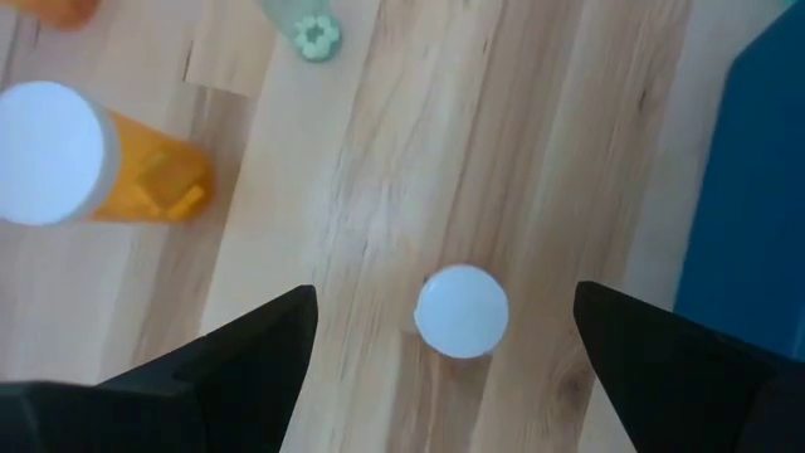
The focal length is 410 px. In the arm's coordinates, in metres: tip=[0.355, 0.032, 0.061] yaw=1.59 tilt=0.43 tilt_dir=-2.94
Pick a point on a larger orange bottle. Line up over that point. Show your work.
Larger orange bottle: pixel (76, 159)
Going straight down, the gripper lands at: (444, 301)
Error right in the picture ~ -0.106 m
Error up in the picture ~ 0.040 m
Picture right, in the arm's axes = (cos(yaw), sin(yaw)) = (cos(1.59), sin(1.59)) = (-0.019, 1.000)
Picture up, in the arm's axes = (-sin(yaw), cos(yaw)) = (-1.000, -0.019)
Move = error right * picture right + error up * picture up = -0.106 * (-0.019, 1.000) + 0.040 * (-1.000, -0.019) = (-0.038, -0.107) m
New position = tip + move = (0.355, 0.032) + (-0.038, -0.107) = (0.317, -0.075) m
Length of the move = sqrt((-0.038)**2 + (-0.107)**2) = 0.114 m
Lined up before moving (within 0.02 m)? 0.114 >= 0.02, so no
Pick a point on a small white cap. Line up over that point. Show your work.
Small white cap: pixel (462, 312)
Going straight down, the gripper lands at: (444, 301)
Error right in the picture ~ 0.005 m
Error up in the picture ~ -0.003 m
Picture right, in the arm's axes = (cos(yaw), sin(yaw)) = (cos(1.59), sin(1.59)) = (-0.019, 1.000)
Picture up, in the arm's axes = (-sin(yaw), cos(yaw)) = (-1.000, -0.019)
Move = error right * picture right + error up * picture up = 0.005 * (-0.019, 1.000) + (-0.003) * (-1.000, -0.019) = (0.003, 0.005) m
New position = tip + move = (0.355, 0.032) + (0.003, 0.005) = (0.358, 0.037) m
Length of the move = sqrt(0.003**2 + 0.005**2) = 0.006 m
Lined up before moving (within 0.02 m)? 0.006 < 0.02, so yes
